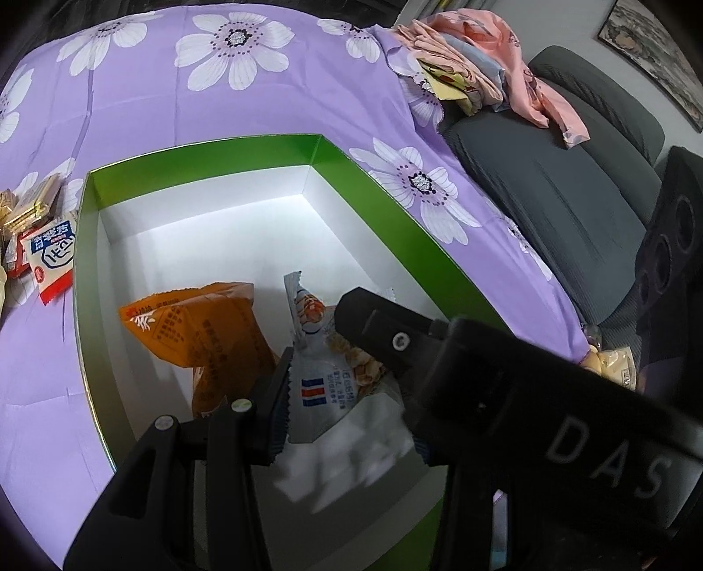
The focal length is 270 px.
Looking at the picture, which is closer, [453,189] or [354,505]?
[354,505]

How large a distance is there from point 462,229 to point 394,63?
431mm

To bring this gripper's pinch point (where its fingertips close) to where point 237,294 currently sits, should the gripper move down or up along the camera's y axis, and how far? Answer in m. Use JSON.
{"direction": "up", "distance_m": 0.032}

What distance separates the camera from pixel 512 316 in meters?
0.301

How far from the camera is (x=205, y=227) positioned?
192mm

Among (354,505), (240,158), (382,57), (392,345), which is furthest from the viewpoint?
(382,57)

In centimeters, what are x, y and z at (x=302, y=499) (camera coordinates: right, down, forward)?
(-2.7, 11.5, 11.2)

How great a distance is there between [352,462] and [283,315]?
10.5cm

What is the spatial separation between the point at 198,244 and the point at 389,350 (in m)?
0.176

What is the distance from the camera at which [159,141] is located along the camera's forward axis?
233mm

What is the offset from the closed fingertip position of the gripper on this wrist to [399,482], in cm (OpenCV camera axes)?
(2.9, 8.6, 0.3)

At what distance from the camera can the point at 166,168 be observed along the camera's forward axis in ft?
0.464

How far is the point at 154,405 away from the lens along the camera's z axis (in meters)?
0.109

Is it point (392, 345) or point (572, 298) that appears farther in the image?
point (572, 298)

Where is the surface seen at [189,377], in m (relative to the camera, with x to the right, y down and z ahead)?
(-0.093, 0.052, 0.128)

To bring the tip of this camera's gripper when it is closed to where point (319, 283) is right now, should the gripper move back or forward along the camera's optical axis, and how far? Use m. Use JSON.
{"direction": "forward", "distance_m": 0.074}

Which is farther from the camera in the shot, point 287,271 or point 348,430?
point 287,271

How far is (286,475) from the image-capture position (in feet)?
0.386

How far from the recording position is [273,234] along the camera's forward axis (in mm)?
215

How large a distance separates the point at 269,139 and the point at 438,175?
0.361 metres

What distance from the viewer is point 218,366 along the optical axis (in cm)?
9.9

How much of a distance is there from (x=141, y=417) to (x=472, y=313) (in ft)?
0.690

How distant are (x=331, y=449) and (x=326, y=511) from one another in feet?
0.130

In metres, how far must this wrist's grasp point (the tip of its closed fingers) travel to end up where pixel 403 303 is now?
0.088

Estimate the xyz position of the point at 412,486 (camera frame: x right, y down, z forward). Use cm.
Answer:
(3.8, 12.6, 13.4)

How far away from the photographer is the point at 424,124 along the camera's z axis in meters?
0.510

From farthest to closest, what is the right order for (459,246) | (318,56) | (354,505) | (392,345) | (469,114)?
(469,114), (318,56), (459,246), (354,505), (392,345)
